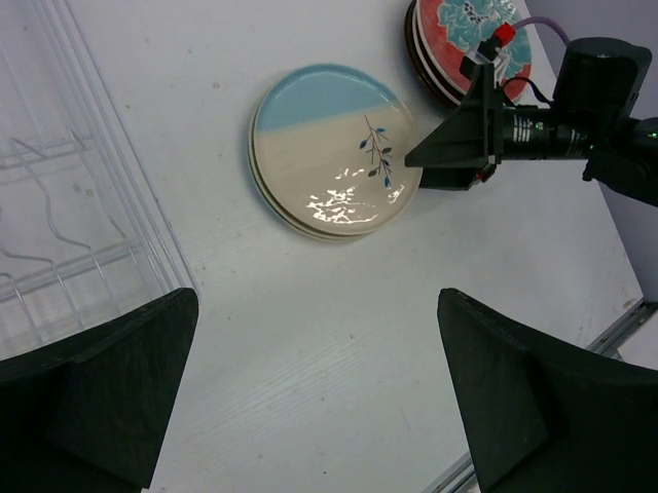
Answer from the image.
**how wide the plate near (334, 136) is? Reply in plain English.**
The plate near (334, 136) is approximately 20.6 centimeters in width.

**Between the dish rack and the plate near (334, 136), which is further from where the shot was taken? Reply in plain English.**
Of the plate near (334, 136) and the dish rack, the one farther from the camera is the plate.

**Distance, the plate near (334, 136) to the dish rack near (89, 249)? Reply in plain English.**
The actual distance between the plate near (334, 136) and the dish rack near (89, 249) is close to 28.8 centimeters.

